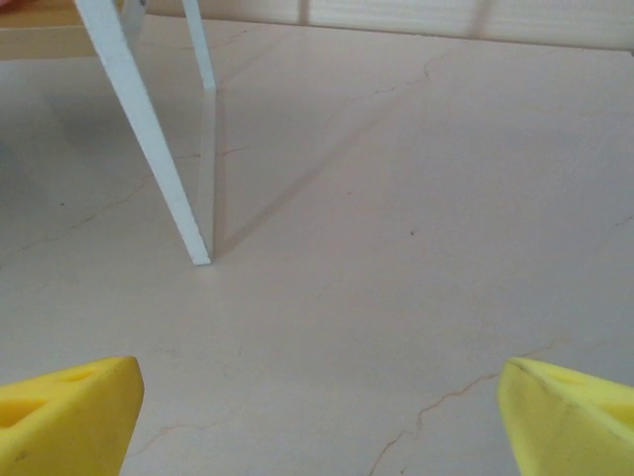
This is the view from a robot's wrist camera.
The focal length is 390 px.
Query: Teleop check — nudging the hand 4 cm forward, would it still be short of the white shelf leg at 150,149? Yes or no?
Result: Yes.
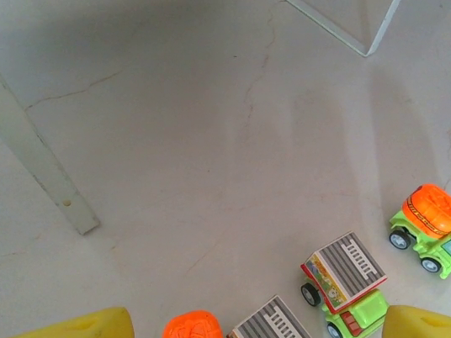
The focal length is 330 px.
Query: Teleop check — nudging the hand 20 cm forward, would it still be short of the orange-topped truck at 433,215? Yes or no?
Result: No.
